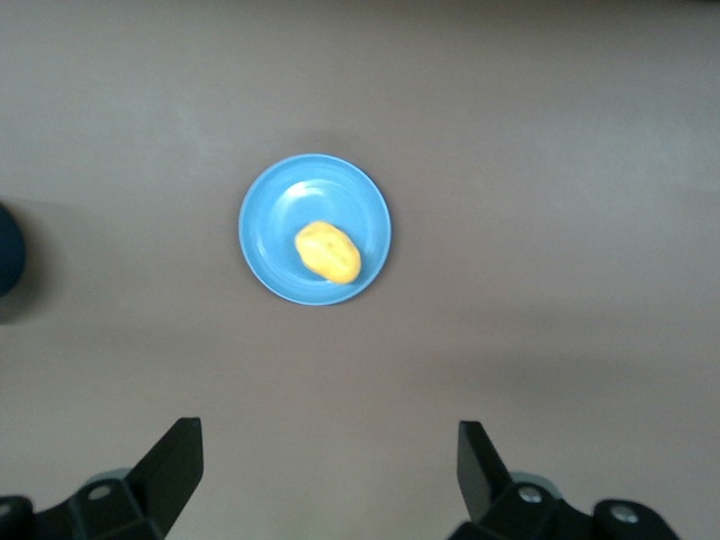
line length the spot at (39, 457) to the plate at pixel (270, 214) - 51.5 centimeters
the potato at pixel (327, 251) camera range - 54.9 centimeters
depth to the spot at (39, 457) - 65.3 centimeters
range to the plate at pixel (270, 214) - 58.9 centimeters
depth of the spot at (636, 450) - 64.2 centimeters
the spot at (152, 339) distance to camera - 62.4 centimeters
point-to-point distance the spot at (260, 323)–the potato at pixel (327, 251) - 15.8 centimeters
